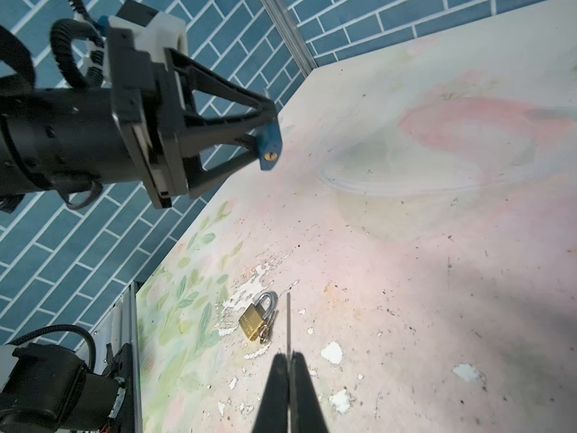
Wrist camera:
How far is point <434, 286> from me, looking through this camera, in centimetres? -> about 20.2 centimetres
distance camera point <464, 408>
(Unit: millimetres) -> about 152 millimetres
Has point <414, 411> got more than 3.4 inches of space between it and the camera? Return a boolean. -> true
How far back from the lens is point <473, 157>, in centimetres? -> about 24.6 centimetres
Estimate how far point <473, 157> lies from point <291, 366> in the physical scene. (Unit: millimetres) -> about 266 millimetres
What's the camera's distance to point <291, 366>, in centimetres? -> about 8.3 centimetres
